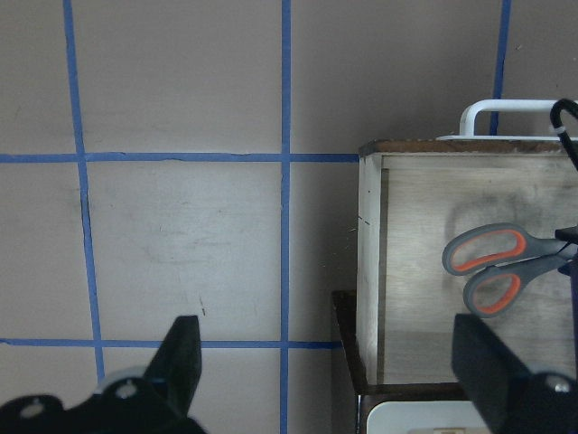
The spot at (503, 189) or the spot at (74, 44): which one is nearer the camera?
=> the spot at (503, 189)
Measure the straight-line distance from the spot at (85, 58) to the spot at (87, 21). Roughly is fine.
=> 0.04 m
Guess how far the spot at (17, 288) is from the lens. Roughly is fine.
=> 0.52 m
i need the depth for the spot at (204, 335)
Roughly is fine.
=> 0.53 m
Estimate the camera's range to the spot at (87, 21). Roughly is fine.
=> 0.46 m
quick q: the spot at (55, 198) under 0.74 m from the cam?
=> yep
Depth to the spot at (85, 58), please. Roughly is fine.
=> 0.47 m
